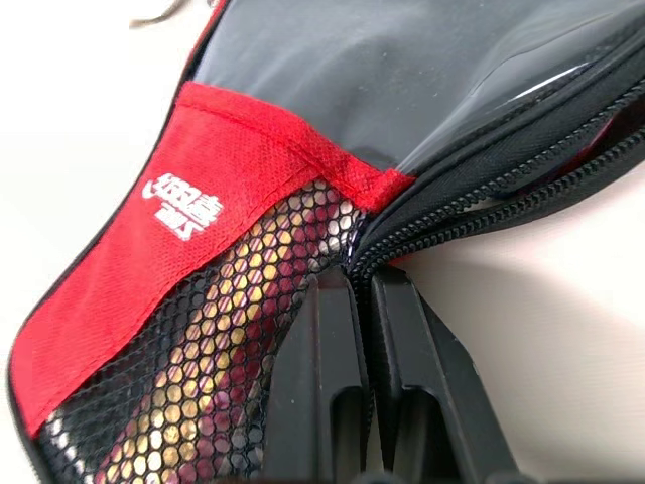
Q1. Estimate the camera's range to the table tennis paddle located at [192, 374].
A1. 9.6 centimeters

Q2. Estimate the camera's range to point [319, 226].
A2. 9.8 centimeters

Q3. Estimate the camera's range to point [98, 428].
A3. 10.1 centimeters

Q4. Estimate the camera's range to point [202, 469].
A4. 8.9 centimeters

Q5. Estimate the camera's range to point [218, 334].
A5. 9.7 centimeters

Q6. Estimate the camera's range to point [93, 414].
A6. 10.3 centimeters

